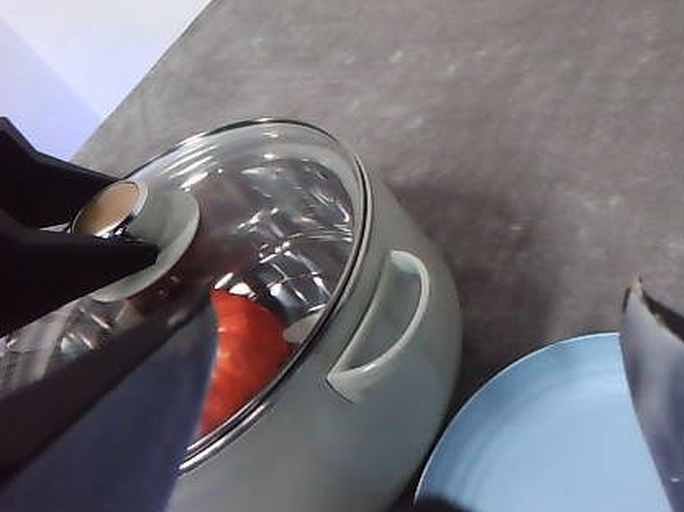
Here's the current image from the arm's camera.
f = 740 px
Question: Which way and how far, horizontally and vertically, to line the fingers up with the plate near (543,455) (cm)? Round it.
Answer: 7 to the right and 21 down

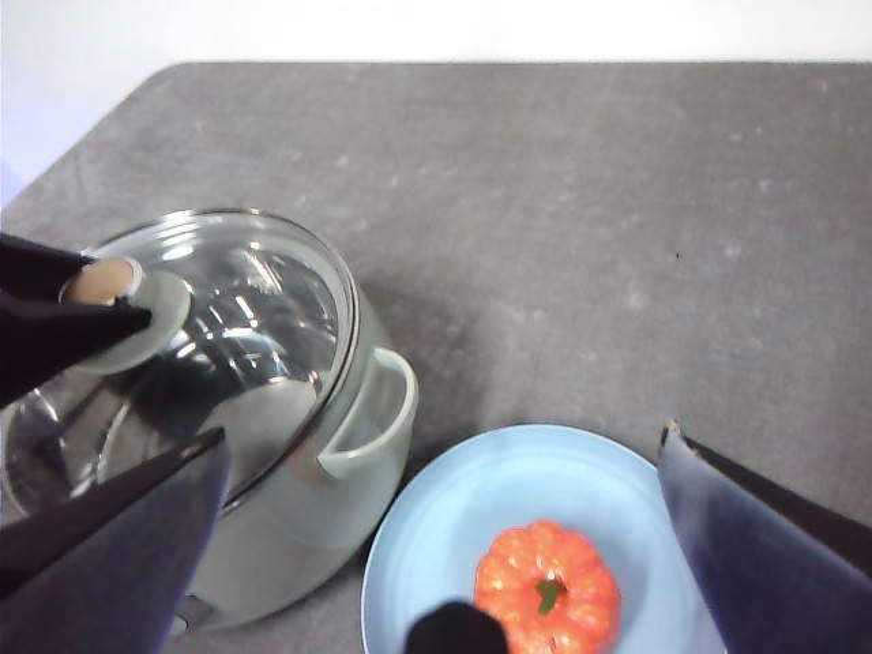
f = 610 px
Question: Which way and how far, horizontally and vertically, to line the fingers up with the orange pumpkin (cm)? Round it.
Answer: 5 to the right and 16 down

